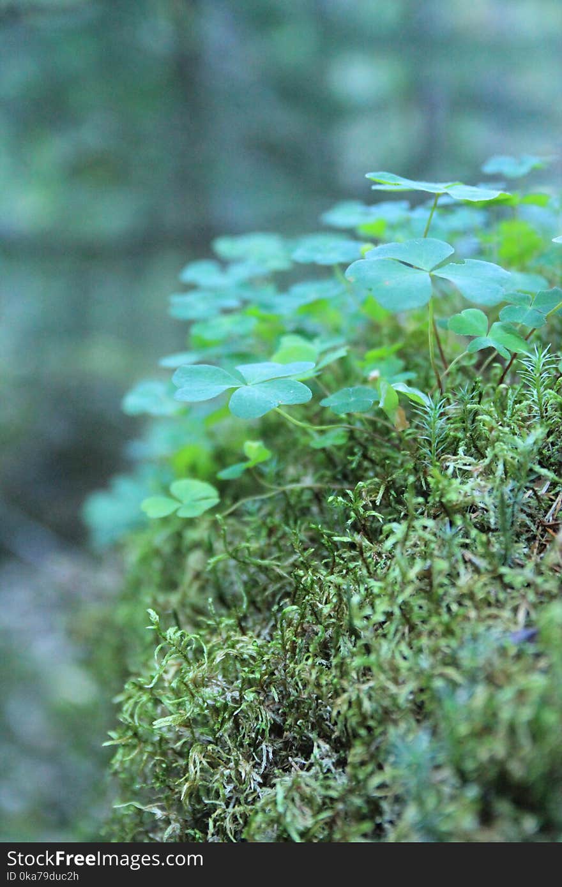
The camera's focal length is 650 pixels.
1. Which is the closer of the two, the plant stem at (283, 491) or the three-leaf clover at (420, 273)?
The three-leaf clover.
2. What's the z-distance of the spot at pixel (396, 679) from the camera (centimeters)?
9.9 centimeters.
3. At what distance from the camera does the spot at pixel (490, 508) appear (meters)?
0.115 meters.
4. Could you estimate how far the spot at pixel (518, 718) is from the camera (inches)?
3.2 inches.
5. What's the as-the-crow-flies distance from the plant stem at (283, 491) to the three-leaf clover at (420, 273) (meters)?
0.063 meters.
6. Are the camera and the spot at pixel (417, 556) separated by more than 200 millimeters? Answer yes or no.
No.
